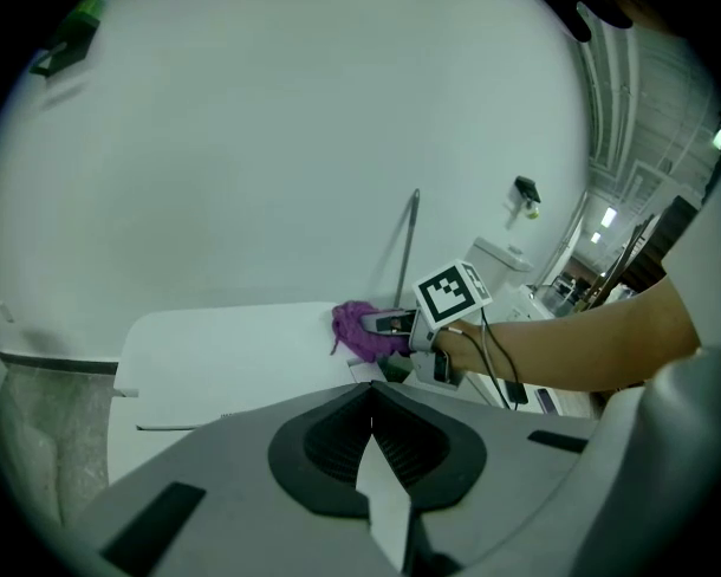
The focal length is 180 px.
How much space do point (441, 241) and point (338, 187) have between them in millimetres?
508

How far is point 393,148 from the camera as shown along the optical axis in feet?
1.364

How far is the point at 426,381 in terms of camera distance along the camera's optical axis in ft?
0.753

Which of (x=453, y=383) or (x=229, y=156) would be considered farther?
(x=229, y=156)

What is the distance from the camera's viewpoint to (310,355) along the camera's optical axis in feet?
0.877

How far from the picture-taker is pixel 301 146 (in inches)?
13.22

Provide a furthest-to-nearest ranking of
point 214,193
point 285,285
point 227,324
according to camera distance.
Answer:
point 285,285 > point 214,193 > point 227,324

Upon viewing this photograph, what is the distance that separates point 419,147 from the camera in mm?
437

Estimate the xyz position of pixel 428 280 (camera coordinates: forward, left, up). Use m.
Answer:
(0.211, -0.083, 0.010)

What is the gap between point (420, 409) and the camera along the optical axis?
7.3 cm

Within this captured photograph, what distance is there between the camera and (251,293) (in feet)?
1.652

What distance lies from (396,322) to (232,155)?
1.526ft

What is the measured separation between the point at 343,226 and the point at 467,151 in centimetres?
53.6

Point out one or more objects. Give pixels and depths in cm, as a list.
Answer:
- cloth (357, 329): 30.0 cm
- tank (216, 345): 22.0 cm

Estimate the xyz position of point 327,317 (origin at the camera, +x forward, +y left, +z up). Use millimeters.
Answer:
(343, 63, -56)

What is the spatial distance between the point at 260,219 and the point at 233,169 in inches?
5.19

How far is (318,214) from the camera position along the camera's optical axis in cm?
45.7

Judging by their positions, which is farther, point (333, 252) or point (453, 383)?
point (333, 252)
